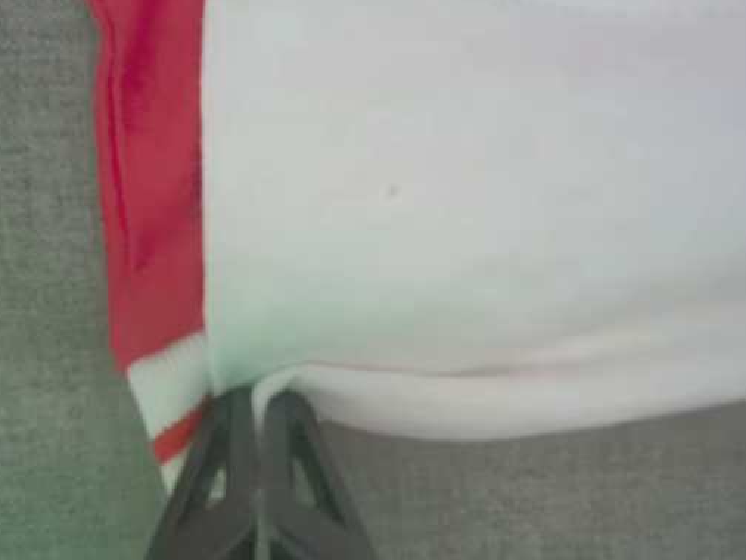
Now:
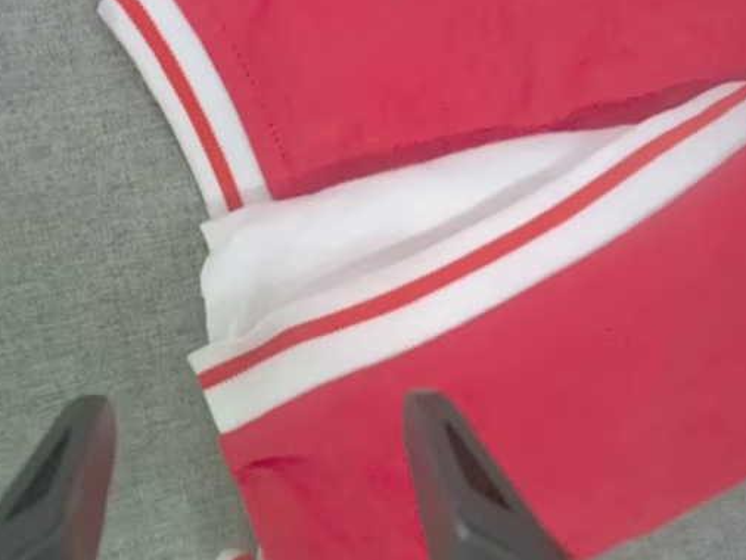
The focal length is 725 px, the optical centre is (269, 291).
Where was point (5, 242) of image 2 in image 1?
out of view
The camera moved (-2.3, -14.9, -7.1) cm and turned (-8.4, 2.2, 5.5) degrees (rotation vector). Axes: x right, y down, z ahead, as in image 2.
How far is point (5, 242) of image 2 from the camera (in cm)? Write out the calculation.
Same point in image 1: out of view, so can't triangulate
Depth by eye: about 16.0 cm
